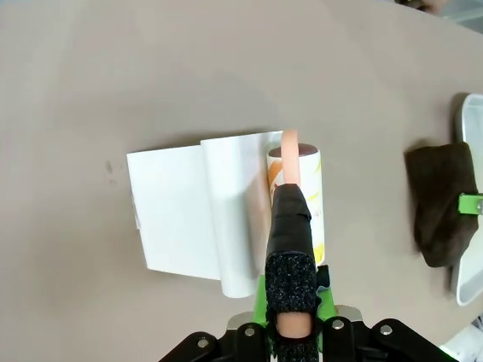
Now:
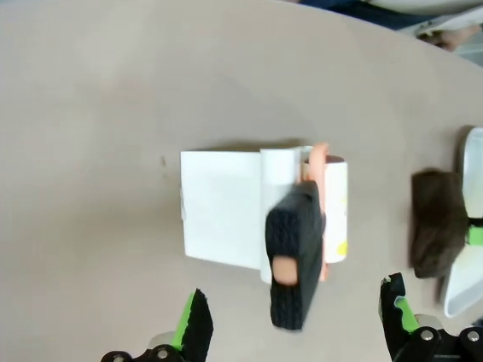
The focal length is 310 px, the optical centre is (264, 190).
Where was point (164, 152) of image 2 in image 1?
[109, 157]
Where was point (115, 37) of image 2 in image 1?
[49, 42]
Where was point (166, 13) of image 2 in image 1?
[100, 7]
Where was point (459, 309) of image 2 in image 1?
[473, 294]
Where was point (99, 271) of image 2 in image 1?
[61, 292]
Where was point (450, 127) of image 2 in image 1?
[442, 98]
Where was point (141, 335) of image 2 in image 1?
[115, 356]
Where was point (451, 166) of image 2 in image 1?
[449, 139]
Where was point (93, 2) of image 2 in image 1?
[26, 10]
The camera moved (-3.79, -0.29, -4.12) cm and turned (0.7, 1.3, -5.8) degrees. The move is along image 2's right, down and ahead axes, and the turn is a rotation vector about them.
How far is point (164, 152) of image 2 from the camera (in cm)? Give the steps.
Same point in image 1: (109, 157)
Lens distortion: too large to triangulate
Depth ≈ 27.2 cm
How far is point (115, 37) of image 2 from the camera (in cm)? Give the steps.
Same point in image 1: (49, 42)
Lens distortion: too large to triangulate
Depth ≈ 23.4 cm
